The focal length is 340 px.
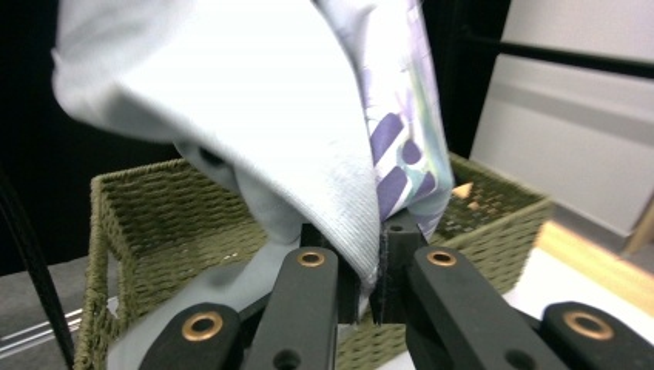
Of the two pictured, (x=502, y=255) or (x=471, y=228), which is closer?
(x=502, y=255)

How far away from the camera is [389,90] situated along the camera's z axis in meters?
0.10

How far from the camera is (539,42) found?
126.7 cm

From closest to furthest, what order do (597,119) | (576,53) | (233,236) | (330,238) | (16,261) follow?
1. (330,238)
2. (233,236)
3. (576,53)
4. (16,261)
5. (597,119)

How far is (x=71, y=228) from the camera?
3.416 feet

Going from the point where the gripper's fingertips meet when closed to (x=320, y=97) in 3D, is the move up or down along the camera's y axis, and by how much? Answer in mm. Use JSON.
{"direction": "up", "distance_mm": 30}

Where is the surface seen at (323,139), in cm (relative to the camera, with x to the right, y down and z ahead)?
(-0.1, -1.2, 8.9)

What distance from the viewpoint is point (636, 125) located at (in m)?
1.13

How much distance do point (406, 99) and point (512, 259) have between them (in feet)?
0.95

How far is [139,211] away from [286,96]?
1.198 ft

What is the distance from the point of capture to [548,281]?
0.37 m

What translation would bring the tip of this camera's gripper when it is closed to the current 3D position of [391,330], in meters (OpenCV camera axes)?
(0.045, 0.115, 0.165)

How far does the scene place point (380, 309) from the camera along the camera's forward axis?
0.09 meters

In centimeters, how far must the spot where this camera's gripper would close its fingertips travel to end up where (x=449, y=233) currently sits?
34.3

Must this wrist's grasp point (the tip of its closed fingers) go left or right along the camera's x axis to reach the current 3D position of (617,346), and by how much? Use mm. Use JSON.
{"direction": "right", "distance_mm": 34}

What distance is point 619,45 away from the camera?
3.583ft

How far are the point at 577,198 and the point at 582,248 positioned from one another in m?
1.13

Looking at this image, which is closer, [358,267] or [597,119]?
[358,267]

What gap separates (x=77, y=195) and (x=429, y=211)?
46.04 inches

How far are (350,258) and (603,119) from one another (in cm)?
151.2

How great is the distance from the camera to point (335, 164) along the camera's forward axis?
0.289ft

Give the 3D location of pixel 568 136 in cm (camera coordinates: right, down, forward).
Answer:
(95.1, -19.0, 130.8)

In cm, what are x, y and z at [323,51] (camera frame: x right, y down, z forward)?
(-0.1, -3.7, 9.3)

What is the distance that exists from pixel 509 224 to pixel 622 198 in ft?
4.33

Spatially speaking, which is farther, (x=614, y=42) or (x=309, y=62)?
(x=614, y=42)

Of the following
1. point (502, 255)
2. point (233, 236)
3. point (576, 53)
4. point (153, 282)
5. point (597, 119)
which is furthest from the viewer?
point (597, 119)

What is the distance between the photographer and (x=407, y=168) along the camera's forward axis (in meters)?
0.10
